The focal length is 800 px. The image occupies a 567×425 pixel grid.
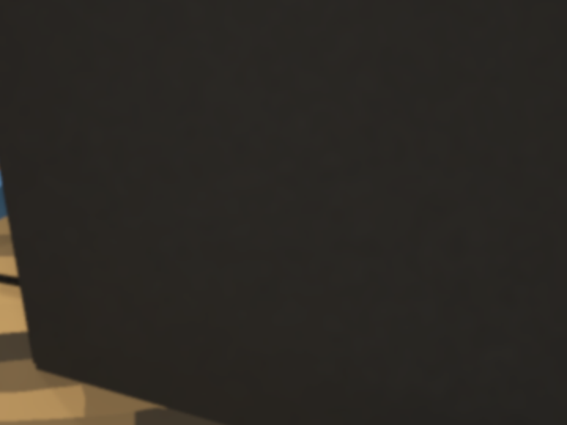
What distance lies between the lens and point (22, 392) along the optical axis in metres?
0.382

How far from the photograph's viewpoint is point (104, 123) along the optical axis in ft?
0.989

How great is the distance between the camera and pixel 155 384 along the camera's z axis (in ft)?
1.236

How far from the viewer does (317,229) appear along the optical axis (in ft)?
0.996

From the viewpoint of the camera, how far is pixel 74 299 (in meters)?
0.359

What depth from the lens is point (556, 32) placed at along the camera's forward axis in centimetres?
24.7

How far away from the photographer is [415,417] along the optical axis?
34.3 cm

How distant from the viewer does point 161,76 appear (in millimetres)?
284
